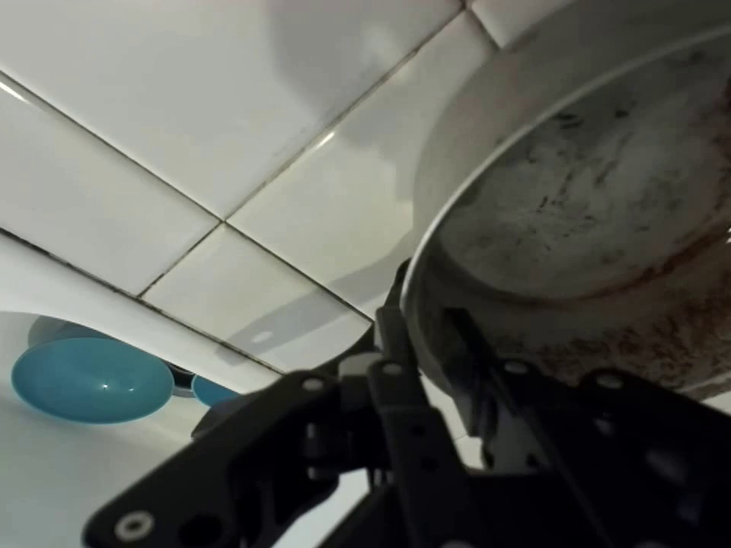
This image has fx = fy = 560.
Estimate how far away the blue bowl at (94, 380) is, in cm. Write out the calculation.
True size: about 14.6 cm
Opposite edges: (11, 380), (173, 380)
Size in the image = 173 - 11 = 162 px
Distance from the camera = focal length * true size / size in the image = 560 * 14.6 / 162 = 50.5 cm
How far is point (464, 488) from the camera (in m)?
0.08
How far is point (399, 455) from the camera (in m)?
0.09
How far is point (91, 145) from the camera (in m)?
0.18
